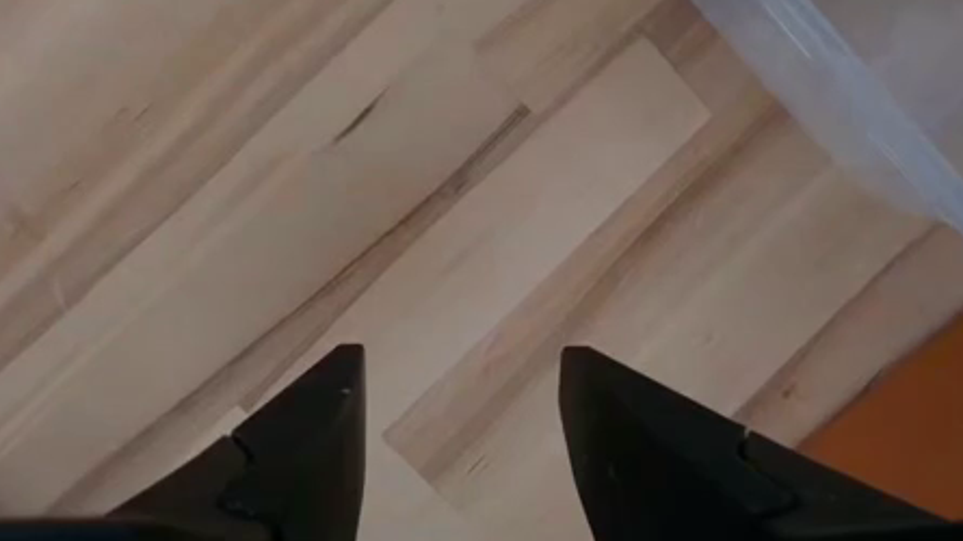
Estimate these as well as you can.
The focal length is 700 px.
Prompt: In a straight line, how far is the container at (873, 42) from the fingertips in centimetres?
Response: 25.5 cm

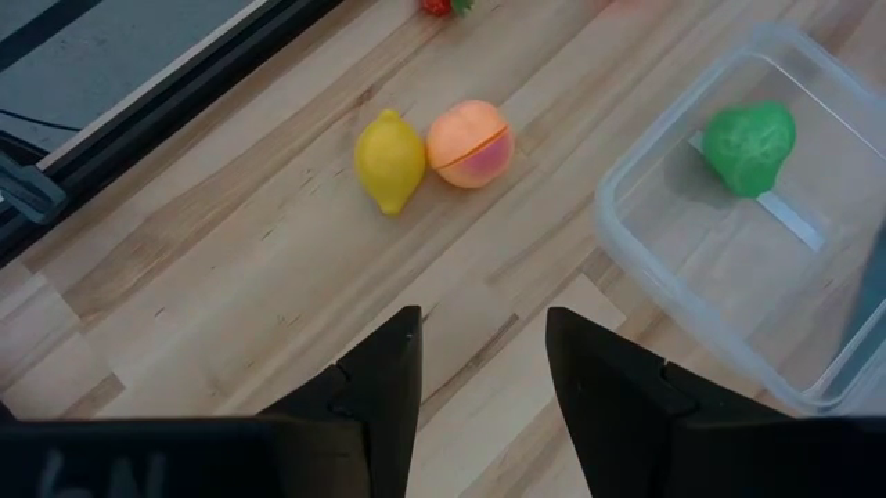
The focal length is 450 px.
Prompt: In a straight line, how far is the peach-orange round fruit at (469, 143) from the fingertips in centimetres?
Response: 17.0 cm

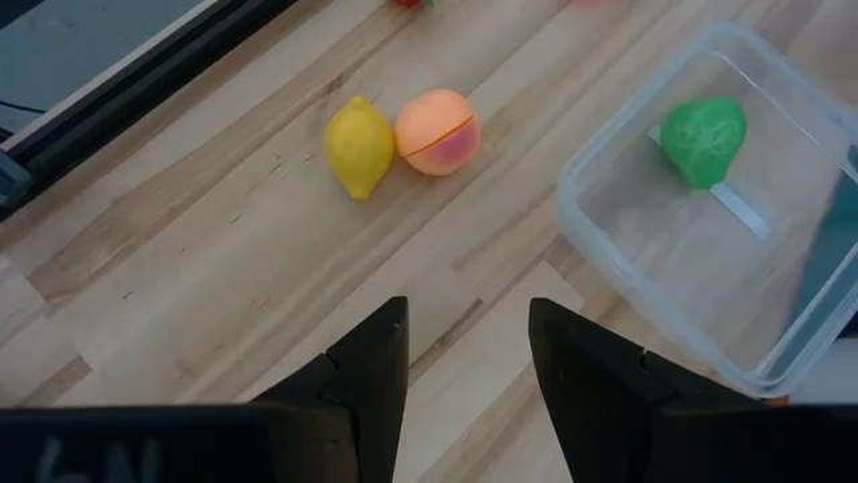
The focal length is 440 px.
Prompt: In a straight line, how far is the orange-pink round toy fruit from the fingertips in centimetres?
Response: 17.0 cm

